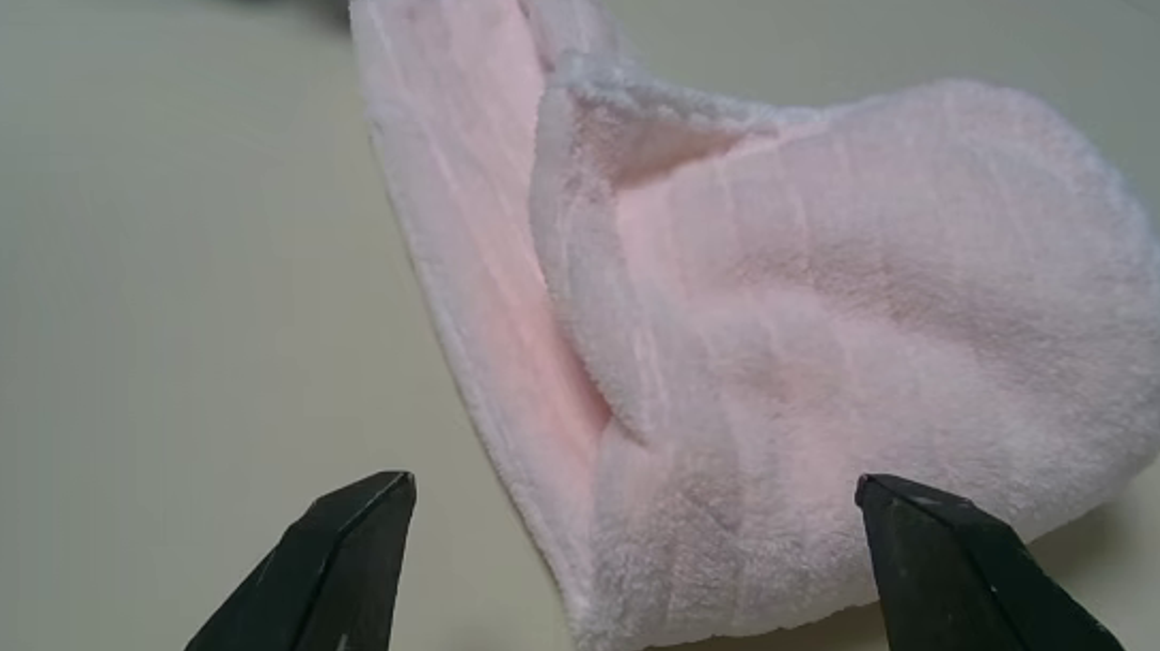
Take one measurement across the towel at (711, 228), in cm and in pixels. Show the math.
Physical size ≈ 14.1 cm
Opposite edges: (438, 333), (1038, 103)
Size in pixels = √((1038 − 438)² + (333 − 103)²) = 643 px
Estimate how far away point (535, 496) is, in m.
0.172
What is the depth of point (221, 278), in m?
0.217
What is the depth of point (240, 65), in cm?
30.0
